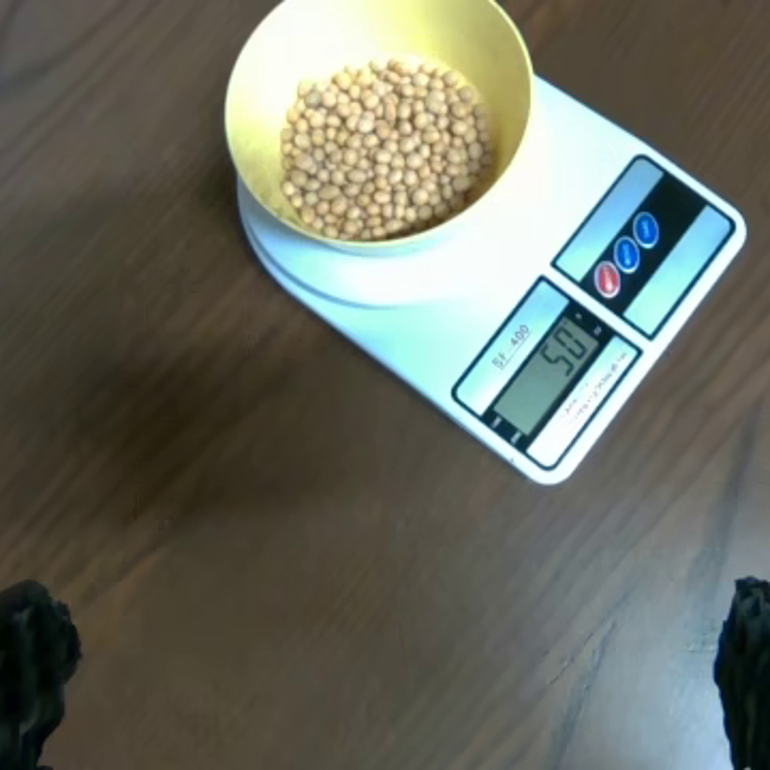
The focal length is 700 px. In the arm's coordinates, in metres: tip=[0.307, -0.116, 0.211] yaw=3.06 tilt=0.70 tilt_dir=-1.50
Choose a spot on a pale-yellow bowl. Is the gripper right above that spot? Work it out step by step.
Pale-yellow bowl: pixel (317, 35)
Going straight down, the gripper lands at: (459, 579)
Error right in the picture ≈ -0.053 m
Error up in the picture ≈ 0.222 m
Picture right, in the arm's axes = (cos(yaw), sin(yaw)) = (cos(3.06), sin(3.06)) = (-0.997, 0.082)
Picture up, in the arm's axes = (-sin(yaw), cos(yaw)) = (-0.082, -0.997)
Move = error right × picture right + error up × picture up = -0.053 × (-0.997, 0.082) + 0.222 × (-0.082, -0.997) = (0.035, -0.226) m
Target = tip + move = (0.307, -0.116) + (0.035, -0.226) = (0.342, -0.342) m
Distance to move = √(0.035² + (-0.226)²) = 0.229 m
Lined up (within 0.02 m)? 0.229 ≥ 0.02, so no
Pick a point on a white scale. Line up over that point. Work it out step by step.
White scale: pixel (527, 317)
Going straight down, the gripper lands at: (459, 579)
Error right in the picture ≈ 0.032 m
Error up in the picture ≈ 0.112 m
Picture right, in the arm's axes = (cos(yaw), sin(yaw)) = (cos(3.06), sin(3.06)) = (-0.997, 0.082)
Picture up, in the arm's axes = (-sin(yaw), cos(yaw)) = (-0.082, -0.997)
Move = error right × picture right + error up × picture up = 0.032 × (-0.997, 0.082) + 0.112 × (-0.082, -0.997) = (-0.041, -0.109) m
Target = tip + move = (0.307, -0.116) + (-0.041, -0.109) = (0.266, -0.225) m
Distance to move = √((-0.041)² + (-0.109)²) = 0.116 m
Lined up before moving (within 0.02 m)? 0.116 ≥ 0.02, so no
